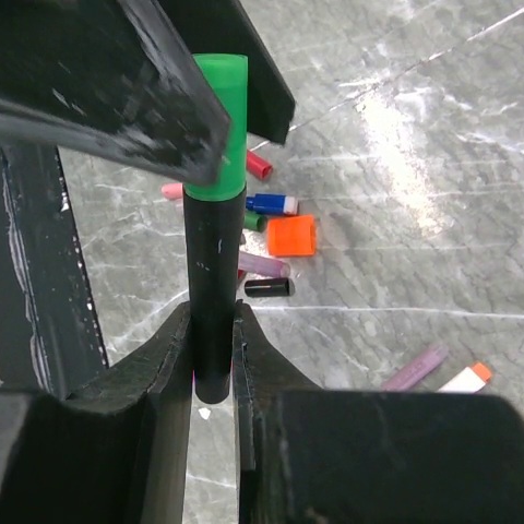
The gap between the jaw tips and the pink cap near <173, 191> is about 20.5 cm.
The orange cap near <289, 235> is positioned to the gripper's right.
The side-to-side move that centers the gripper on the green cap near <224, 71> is 0.4 cm right.
